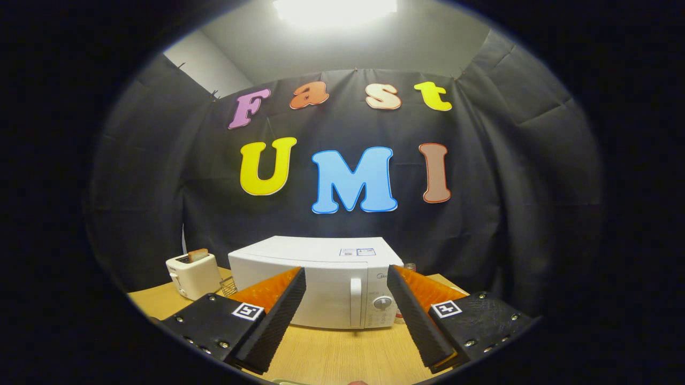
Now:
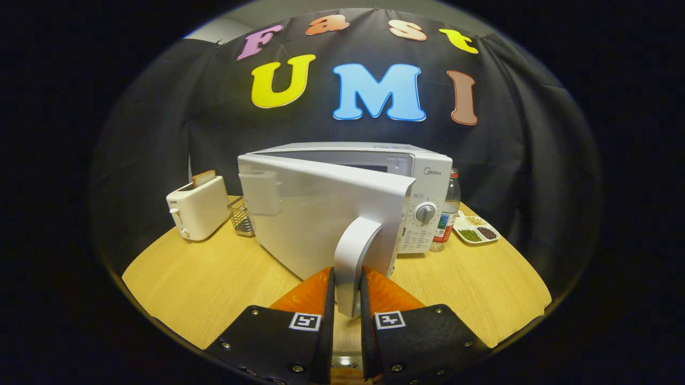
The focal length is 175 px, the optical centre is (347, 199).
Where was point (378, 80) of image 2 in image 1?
[352, 170]
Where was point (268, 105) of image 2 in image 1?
[255, 192]
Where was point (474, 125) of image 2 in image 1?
[448, 200]
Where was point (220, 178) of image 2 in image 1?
[212, 256]
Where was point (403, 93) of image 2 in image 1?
[375, 182]
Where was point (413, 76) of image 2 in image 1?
[385, 161]
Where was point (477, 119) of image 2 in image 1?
[450, 193]
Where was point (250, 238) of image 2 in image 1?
hidden
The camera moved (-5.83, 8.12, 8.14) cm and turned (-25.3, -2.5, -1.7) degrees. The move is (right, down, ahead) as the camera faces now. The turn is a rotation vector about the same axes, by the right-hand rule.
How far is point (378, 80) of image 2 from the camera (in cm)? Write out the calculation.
In image 1: (352, 170)
Lens distortion: too large to triangulate
Depth by eye ~ 51.3 cm
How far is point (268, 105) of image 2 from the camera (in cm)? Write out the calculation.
In image 1: (255, 192)
Lens distortion: too large to triangulate
Depth by eye ~ 59.7 cm
